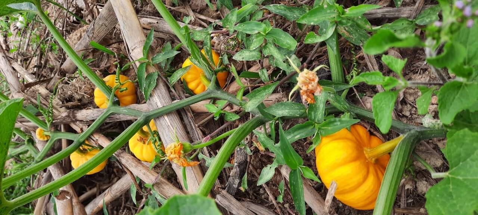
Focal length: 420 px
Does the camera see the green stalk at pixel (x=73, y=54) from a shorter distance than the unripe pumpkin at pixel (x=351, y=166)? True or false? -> false
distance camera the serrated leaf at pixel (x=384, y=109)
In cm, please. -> 38.1 cm
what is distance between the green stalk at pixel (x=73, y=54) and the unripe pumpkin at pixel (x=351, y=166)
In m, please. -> 0.429 m
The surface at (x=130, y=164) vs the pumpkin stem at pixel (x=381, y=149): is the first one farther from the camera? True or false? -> true
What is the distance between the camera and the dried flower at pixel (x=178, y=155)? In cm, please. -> 53.9 cm
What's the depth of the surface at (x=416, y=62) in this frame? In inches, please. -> 22.2 in
